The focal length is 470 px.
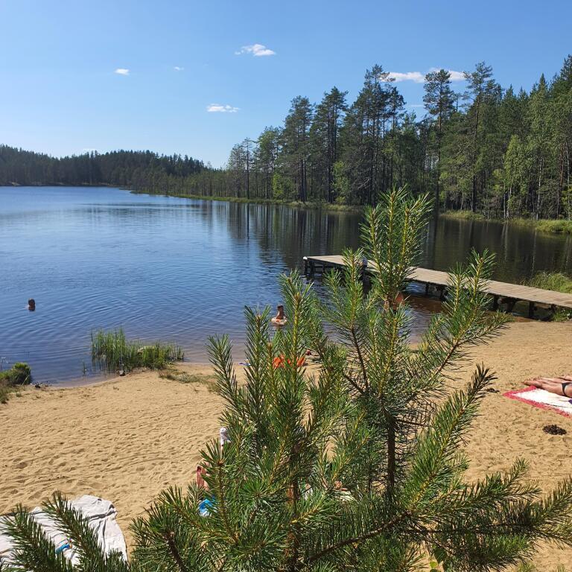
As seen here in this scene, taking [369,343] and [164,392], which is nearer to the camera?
[369,343]

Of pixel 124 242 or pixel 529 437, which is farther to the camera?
pixel 124 242

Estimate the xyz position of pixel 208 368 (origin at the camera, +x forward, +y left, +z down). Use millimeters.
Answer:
(15469, 2565, 2712)

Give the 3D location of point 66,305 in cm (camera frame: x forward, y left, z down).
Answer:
(2303, 1076, 97)

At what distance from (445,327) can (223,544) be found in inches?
51.1

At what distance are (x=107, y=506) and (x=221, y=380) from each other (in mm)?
6043

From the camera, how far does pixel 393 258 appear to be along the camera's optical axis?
6.85 ft

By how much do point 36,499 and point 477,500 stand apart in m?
7.66

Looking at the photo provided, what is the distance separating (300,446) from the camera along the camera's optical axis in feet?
5.89

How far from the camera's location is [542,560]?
5535 mm

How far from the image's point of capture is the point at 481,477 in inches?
285

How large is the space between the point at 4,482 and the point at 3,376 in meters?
6.85

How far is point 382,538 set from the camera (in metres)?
1.81

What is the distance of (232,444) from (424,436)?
965mm

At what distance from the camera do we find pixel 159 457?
8.86 meters

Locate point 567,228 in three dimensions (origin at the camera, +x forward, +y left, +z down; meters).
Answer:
(48.59, -29.11, -5.98)

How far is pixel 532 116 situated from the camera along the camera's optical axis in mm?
59688

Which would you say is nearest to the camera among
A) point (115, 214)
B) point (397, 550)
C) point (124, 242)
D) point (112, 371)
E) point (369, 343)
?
point (397, 550)

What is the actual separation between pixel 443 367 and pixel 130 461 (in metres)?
8.01

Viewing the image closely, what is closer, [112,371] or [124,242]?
[112,371]

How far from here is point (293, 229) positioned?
55.1 m

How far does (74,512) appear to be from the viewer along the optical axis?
159 centimetres

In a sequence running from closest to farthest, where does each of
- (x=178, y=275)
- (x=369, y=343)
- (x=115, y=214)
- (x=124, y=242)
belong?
(x=369, y=343), (x=178, y=275), (x=124, y=242), (x=115, y=214)
